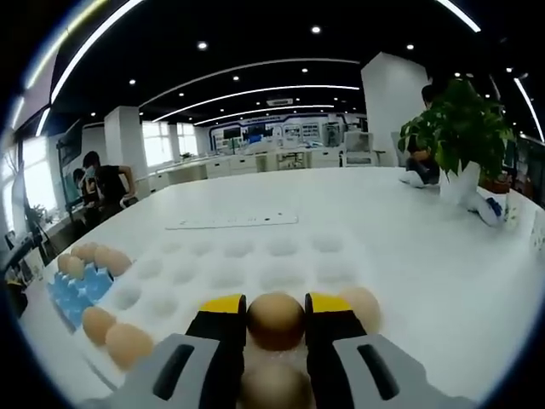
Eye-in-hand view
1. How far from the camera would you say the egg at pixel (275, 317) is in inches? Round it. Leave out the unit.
3
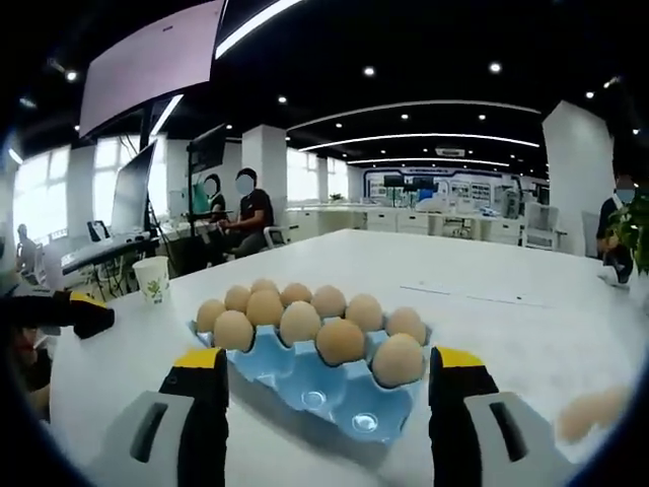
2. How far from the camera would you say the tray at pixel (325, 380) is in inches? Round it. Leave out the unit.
6
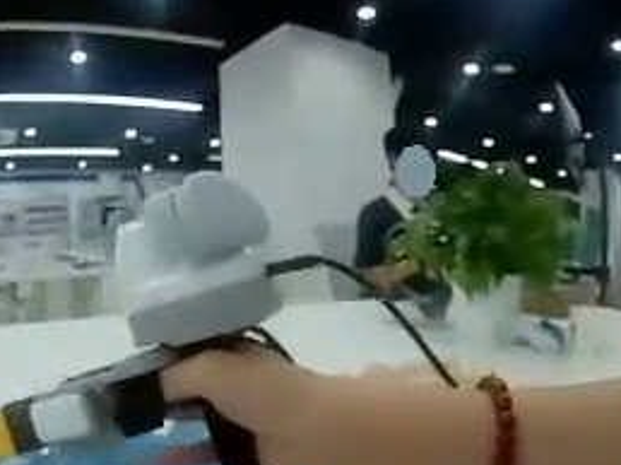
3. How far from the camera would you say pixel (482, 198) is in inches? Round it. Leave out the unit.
36
